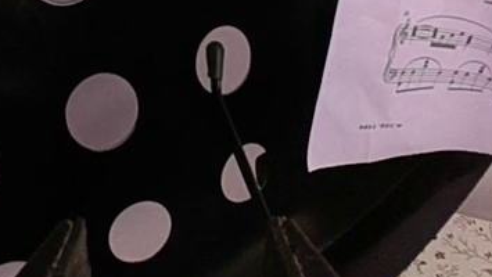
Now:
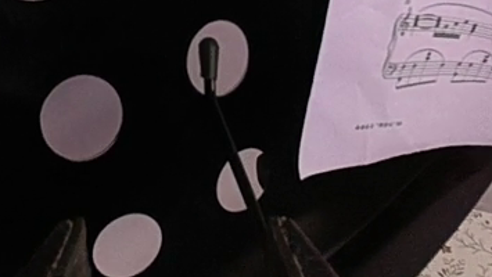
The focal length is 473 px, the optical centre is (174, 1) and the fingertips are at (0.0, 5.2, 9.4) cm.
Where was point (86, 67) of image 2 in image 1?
[106, 65]
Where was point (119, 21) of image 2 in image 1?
[136, 25]
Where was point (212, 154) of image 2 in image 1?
[217, 148]
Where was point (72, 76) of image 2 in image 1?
[94, 74]
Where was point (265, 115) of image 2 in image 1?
[266, 114]
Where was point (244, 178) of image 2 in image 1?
[248, 170]
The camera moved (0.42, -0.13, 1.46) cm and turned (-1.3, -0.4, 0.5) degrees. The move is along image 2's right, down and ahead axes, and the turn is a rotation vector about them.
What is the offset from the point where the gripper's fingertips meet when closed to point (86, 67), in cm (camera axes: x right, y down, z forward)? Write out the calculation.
Same point in image 1: (106, 65)
Lens distortion: small
Without the rotation = (106, 65) rotated by (1.3, 0.4, -0.5) degrees = (110, 55)
Shift in x = 110 - 86 = 24 px
Pixels from centre = 110 - 174 = -64 px
Depth = (focal length * move right - pixels from centre * move ahead) / shift = (473 * 0.42 - (-64) * 1.46) / 24 = (198.66 - (-93.44)) / 24 = 292.1 / 24 = 12.2 cm
Right of the camera = (x - centre x) * depth / focal length = (86 - 174) * 12.2 / 473 = -2.3 cm
Down from the camera = (y - centre y) * depth / focal length = (67 - 1) * 12.2 / 473 = 1.7 cm
Offset = (right, down, depth) - fingertips = (-2.3, 1.7, 12.2) - (0.0, 5.2, 9.4) = (-2.3, -3.5, 2.8) cm
Between the fingers? no
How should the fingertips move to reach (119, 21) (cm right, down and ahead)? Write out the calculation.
Same point in image 1: (136, 25)
Lens distortion: small
Without the rotation = (136, 25) rotated by (1.3, 0.4, -0.5) degrees = (140, 15)
Shift in x = 140 - 119 = 21 px
Pixels from centre = 140 - 174 = -34 px
Depth = (focal length * move right - pixels from centre * move ahead) / shift = (473 * 0.42 - (-34) * 1.46) / 21 = (198.66 - (-49.64)) / 21 = 248.3 / 21 = 11.8 cm
Right of the camera = (x - centre x) * depth / focal length = (119 - 174) * 11.8 / 473 = -1.4 cm
Down from the camera = (y - centre y) * depth / focal length = (21 - 1) * 11.8 / 473 = 0.5 cm
Offset = (right, down, depth) - fingertips = (-1.4, 0.5, 11.8) - (0.0, 5.2, 9.4) = (-1.4, -4.7, 2.4) cm
Between the fingers? no
